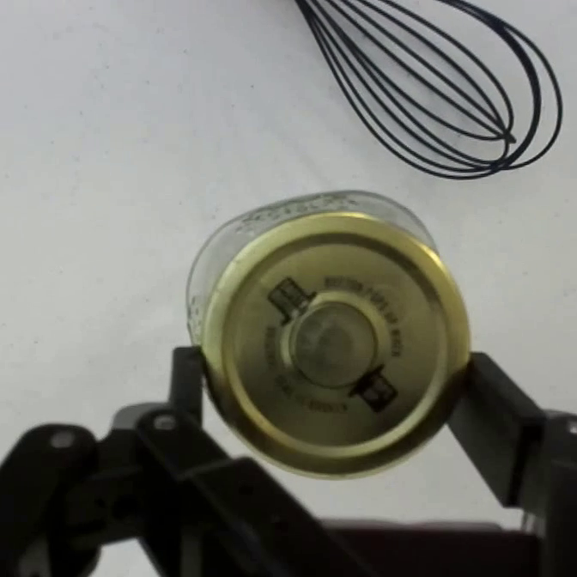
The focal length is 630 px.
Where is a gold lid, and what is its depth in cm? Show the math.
Position in the image: (336, 342)
Edge pixels: (310, 215), (362, 473)
Apparent span = √((362 − 310)² + (473 − 215)²) = 263 px
True span ≈ 6.4 cm
Depth = focal length × true span ÷ apparent span = 630 × 6.4 ÷ 263 = 15.3 cm
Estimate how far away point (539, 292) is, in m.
0.312
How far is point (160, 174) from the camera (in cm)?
32.7
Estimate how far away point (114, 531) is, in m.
0.116
